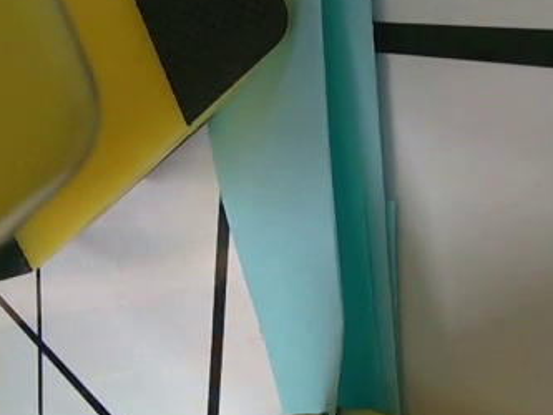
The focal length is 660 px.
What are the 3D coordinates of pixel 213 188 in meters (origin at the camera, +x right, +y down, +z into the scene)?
(-0.012, -0.004, 0.123)

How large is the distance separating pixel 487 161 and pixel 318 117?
0.089 feet

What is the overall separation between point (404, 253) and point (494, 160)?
19 millimetres

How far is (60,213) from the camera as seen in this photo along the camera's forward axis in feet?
0.34

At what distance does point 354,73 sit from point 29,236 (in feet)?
0.19

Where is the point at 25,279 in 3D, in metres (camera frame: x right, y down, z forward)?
(-0.082, 0.024, 0.220)

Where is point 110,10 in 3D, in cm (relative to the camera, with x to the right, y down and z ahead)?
(-2.2, -2.6, 8.9)

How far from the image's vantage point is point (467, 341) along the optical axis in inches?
3.16

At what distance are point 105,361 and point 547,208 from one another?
0.13 meters

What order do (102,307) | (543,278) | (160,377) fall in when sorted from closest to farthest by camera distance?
1. (543,278)
2. (160,377)
3. (102,307)

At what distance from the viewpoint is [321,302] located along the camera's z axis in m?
0.10

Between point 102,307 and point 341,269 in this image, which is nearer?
point 341,269

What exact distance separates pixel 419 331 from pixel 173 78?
1.90 inches

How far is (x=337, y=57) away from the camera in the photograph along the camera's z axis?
3.56 inches

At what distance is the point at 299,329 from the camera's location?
0.339ft

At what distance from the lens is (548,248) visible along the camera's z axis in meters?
0.07

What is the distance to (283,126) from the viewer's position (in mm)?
100

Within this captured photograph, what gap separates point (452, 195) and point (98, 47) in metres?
0.05

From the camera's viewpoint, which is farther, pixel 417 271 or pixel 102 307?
pixel 102 307

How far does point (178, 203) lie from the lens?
13.4cm

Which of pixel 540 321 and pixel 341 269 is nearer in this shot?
pixel 540 321

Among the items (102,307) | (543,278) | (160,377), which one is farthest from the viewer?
(102,307)

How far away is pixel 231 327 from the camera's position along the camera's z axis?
123mm
